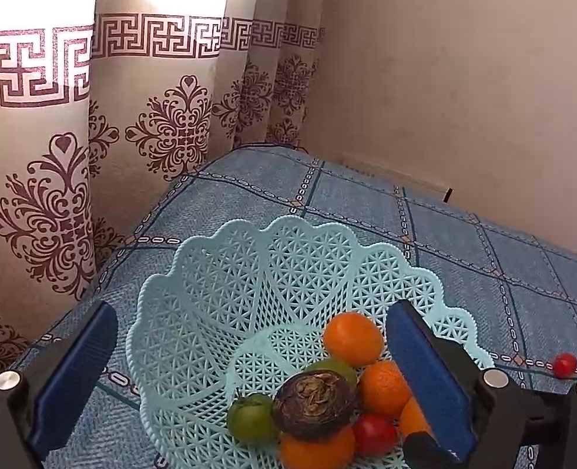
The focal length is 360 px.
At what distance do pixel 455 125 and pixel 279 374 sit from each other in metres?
1.173

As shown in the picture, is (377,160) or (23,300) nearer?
(23,300)

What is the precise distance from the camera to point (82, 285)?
10.42 inches

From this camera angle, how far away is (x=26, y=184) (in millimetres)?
194

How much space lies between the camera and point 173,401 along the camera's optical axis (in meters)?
0.163

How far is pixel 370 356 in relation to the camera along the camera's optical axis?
0.224 meters

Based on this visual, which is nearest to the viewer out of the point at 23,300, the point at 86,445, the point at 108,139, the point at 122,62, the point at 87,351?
the point at 87,351

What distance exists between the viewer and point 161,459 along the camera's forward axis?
0.158 m

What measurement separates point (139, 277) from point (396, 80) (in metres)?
1.109

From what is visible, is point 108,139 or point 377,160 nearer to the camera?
point 108,139

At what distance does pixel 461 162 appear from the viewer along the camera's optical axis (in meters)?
1.185

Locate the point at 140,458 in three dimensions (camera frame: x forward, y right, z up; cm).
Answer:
(15.5, -7.4, -12.2)

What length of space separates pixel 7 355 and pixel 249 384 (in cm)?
28.8

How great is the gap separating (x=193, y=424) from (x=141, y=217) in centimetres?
34.2

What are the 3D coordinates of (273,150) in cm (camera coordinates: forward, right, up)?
(53.0, -2.1, 12.5)

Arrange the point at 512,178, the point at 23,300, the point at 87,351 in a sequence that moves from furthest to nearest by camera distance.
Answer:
the point at 512,178, the point at 23,300, the point at 87,351

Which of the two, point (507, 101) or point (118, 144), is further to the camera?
point (507, 101)

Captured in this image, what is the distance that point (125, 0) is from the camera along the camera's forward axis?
291 mm

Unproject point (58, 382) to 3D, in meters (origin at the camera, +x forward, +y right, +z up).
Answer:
(0.066, -0.052, -0.036)

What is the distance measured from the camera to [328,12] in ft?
3.364

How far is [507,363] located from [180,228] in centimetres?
32.8

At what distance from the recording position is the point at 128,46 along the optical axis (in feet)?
1.079

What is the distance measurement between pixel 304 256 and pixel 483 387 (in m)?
0.206
